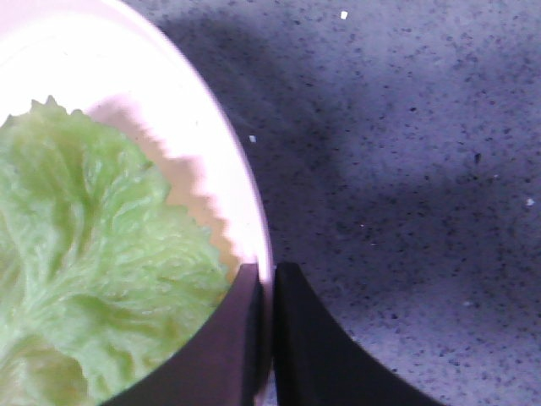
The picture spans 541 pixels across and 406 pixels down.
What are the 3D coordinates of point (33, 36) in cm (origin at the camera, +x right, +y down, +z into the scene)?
(-9.2, -6.0, 16.4)

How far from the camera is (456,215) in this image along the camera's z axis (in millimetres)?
189

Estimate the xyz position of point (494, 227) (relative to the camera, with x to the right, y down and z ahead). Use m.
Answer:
(0.097, 0.016, 0.185)

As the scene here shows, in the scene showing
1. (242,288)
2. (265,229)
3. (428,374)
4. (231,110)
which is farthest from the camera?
(231,110)

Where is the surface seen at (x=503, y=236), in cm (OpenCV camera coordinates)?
(10.1, 2.0, 18.4)

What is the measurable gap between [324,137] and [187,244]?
102 millimetres

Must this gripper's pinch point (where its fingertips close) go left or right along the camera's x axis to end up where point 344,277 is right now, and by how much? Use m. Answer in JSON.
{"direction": "right", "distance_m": 0.035}

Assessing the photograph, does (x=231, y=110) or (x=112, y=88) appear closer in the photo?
(x=112, y=88)

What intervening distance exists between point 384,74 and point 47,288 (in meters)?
0.165

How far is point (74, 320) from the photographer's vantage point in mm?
132

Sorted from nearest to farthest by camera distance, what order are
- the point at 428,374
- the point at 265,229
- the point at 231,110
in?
the point at 265,229 → the point at 428,374 → the point at 231,110

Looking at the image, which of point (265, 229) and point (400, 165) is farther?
point (400, 165)

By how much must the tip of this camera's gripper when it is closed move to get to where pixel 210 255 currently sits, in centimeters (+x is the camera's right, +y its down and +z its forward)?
(-1.8, -1.1, 0.7)

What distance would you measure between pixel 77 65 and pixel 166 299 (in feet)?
0.317

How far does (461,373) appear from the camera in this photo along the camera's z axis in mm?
184

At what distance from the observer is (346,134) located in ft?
0.663

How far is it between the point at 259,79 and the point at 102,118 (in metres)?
0.086

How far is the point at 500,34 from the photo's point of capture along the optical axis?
19.1 centimetres

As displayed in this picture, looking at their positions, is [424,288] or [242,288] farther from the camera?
[424,288]

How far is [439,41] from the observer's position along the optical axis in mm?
196

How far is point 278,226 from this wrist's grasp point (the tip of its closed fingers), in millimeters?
86

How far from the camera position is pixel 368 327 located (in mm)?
195

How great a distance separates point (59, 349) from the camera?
136 millimetres

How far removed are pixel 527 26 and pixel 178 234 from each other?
0.585ft

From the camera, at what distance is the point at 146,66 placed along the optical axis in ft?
0.475

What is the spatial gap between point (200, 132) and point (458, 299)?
13.3 cm

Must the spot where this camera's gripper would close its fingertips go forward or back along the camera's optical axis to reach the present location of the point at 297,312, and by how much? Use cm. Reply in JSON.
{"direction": "back", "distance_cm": 3.1}
